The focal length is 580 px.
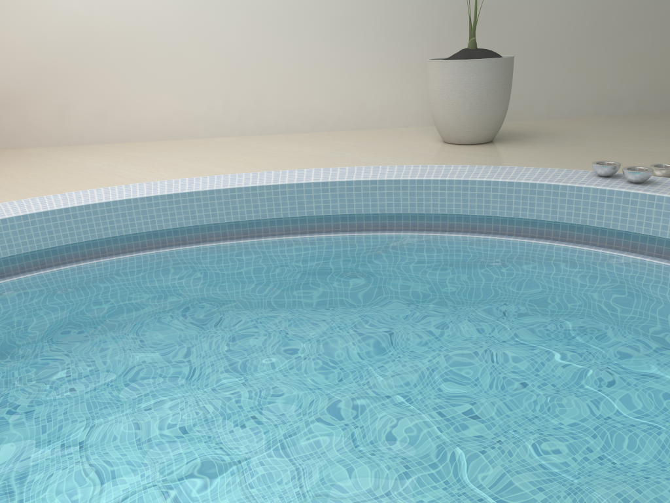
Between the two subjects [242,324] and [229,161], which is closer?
[242,324]

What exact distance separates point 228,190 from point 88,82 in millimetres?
2966

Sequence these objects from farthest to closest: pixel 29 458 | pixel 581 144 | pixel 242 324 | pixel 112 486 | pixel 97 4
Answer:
pixel 97 4, pixel 581 144, pixel 242 324, pixel 29 458, pixel 112 486

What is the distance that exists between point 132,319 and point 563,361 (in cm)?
174

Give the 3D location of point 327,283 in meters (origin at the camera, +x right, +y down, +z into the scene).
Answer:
(-0.04, 0.15, 2.77)

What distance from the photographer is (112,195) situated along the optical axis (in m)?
3.25

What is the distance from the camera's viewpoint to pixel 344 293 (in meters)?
2.65

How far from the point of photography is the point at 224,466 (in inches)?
63.3

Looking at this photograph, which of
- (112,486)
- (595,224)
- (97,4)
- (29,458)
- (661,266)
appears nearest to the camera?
(112,486)

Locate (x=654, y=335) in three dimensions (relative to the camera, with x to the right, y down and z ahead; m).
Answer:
(1.19, 0.31, 2.16)

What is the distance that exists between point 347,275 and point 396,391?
3.36 ft

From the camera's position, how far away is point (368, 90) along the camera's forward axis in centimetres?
547

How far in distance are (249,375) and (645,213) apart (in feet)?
6.65

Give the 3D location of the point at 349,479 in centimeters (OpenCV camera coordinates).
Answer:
(4, 60, 154)

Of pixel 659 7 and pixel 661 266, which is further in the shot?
pixel 659 7

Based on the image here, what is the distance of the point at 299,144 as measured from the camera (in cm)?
500

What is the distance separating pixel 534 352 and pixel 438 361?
35 cm

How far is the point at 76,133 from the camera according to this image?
5.56 metres

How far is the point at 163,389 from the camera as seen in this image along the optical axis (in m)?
1.99

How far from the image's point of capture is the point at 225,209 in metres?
3.33

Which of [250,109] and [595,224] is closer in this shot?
[595,224]

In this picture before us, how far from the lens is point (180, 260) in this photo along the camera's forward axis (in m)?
3.17

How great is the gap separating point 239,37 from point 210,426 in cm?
433
